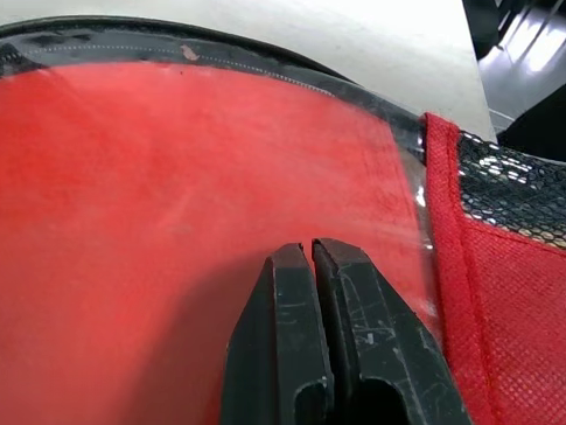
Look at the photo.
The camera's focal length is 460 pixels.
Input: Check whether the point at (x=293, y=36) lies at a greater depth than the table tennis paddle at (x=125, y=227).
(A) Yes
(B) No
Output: (A)
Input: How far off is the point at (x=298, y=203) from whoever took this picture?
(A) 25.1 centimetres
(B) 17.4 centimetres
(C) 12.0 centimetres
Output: (C)
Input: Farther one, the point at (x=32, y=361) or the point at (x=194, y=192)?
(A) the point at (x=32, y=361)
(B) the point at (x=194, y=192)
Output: (B)
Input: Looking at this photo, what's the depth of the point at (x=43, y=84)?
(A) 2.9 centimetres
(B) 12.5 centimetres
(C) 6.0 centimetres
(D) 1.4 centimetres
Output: (B)
